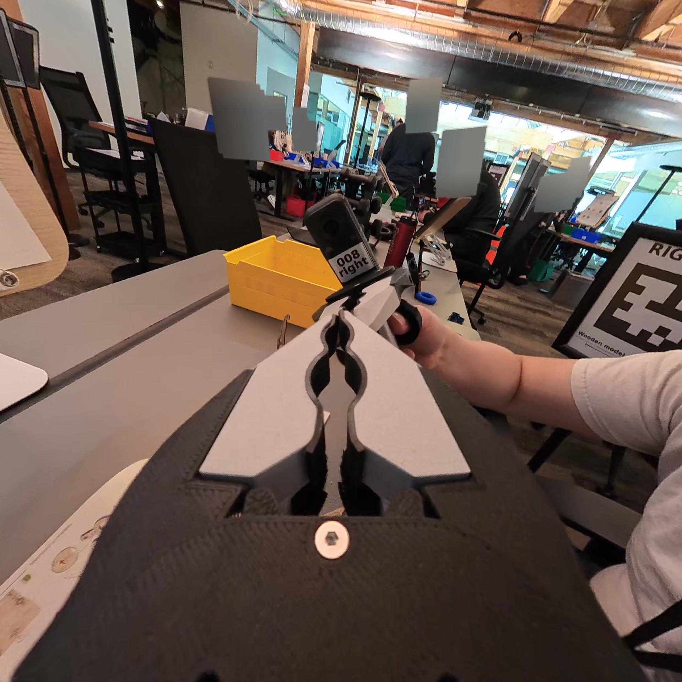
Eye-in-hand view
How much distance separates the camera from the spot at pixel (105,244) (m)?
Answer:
The depth is 2.112 metres.
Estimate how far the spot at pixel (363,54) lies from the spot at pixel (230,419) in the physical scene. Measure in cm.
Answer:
693.9 centimetres
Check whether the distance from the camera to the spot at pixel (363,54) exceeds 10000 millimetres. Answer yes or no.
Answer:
No.
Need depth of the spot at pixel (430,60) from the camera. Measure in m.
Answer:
I'd estimate 4.766 metres.
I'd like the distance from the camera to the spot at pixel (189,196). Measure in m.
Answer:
It's about 0.879 metres away.
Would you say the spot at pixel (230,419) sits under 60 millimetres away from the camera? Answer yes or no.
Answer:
No.
